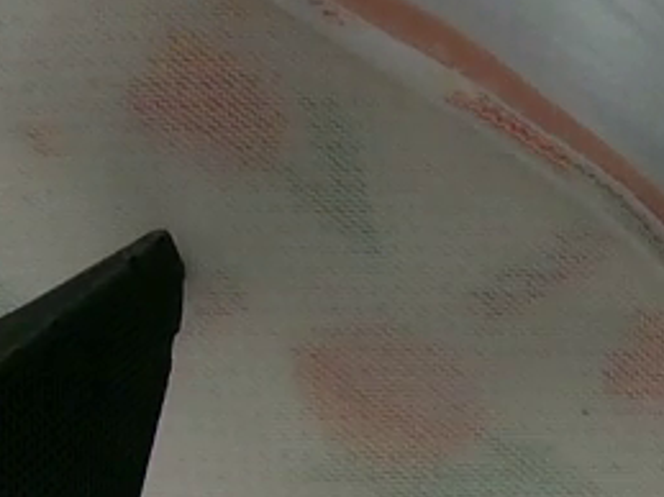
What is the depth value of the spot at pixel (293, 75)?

It's roughly 5.7 inches from the lens.

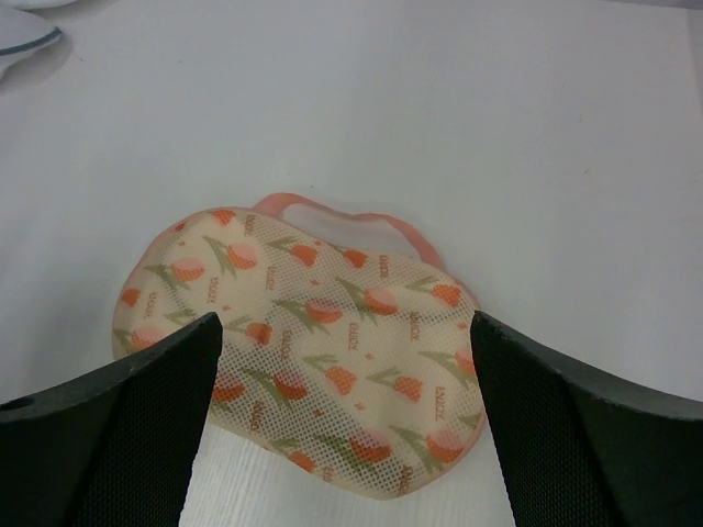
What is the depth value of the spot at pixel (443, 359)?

It's roughly 12.5 inches from the lens.

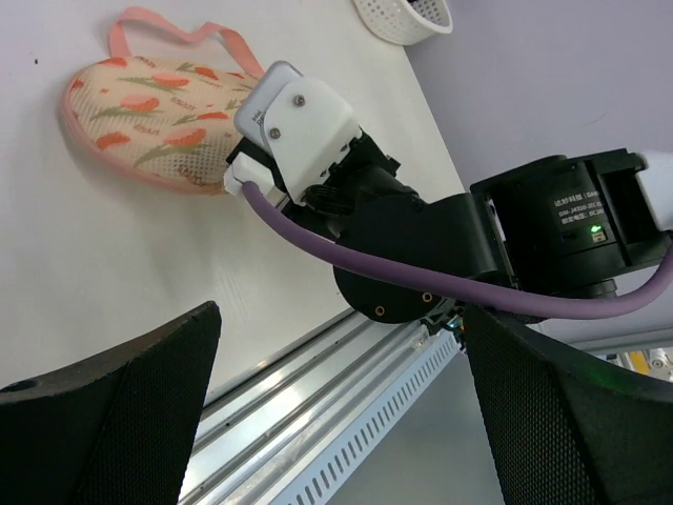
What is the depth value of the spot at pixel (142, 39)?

It's roughly 15.0 inches from the lens.

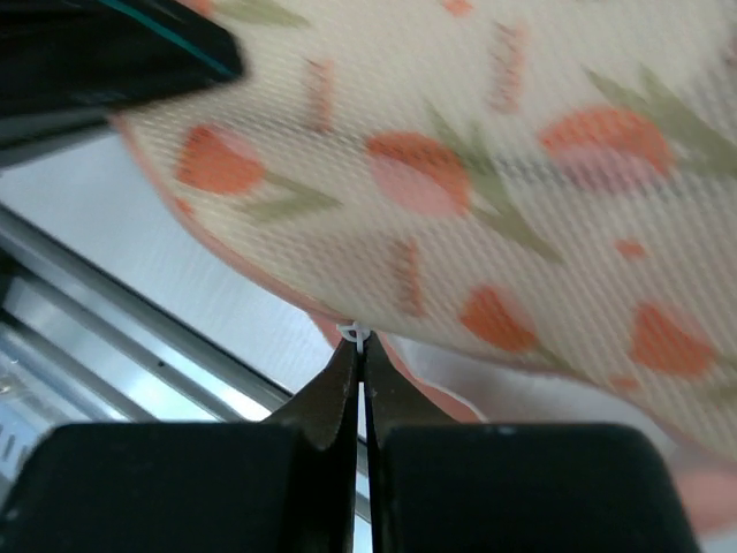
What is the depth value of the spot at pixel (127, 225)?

It's roughly 9.3 inches from the lens.

